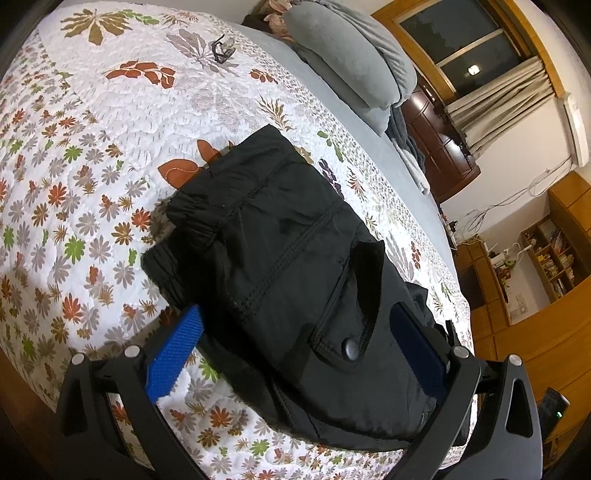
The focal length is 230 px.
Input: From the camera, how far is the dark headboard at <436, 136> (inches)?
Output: 61.6 inches from the camera.
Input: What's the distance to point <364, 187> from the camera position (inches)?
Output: Maybe 20.9 inches.
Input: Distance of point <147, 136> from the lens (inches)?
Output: I'd estimate 5.1 inches.
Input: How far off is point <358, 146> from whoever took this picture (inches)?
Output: Somewhere near 25.9 inches.
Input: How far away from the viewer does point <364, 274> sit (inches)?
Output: Around 7.2 inches.
